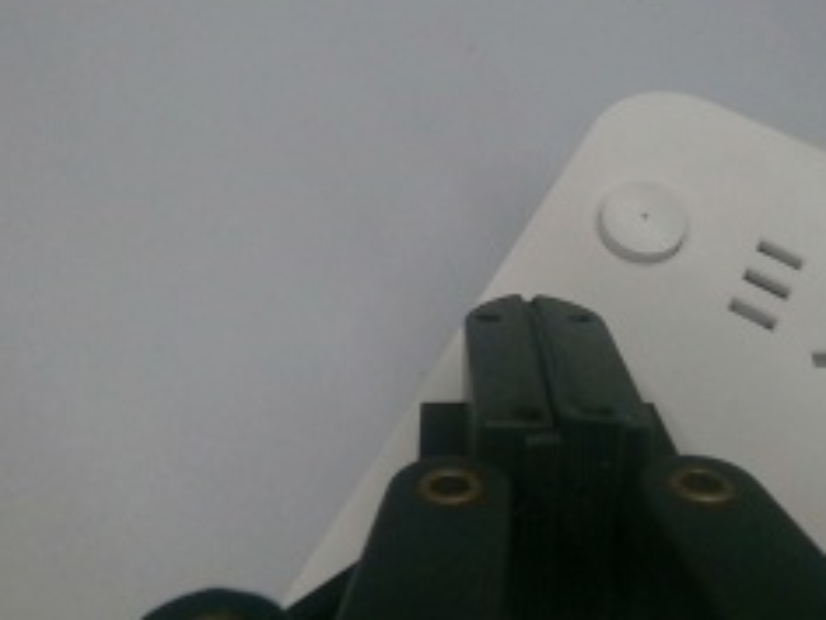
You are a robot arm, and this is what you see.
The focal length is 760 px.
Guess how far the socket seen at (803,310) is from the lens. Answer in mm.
122mm
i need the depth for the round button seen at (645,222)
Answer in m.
0.127m
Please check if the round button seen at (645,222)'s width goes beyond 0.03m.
no
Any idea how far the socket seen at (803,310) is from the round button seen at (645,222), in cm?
2.9cm
